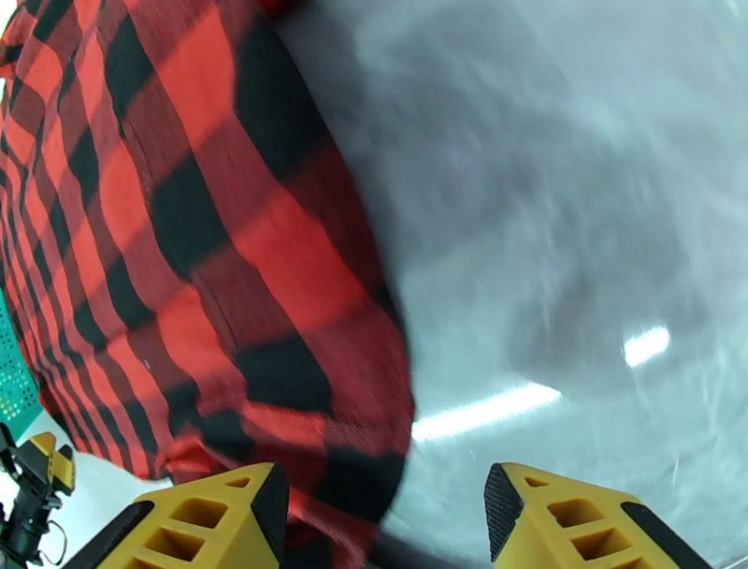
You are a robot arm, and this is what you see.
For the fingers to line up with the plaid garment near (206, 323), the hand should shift 3.0 inches to the left.
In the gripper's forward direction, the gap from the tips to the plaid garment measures 2.8 inches.
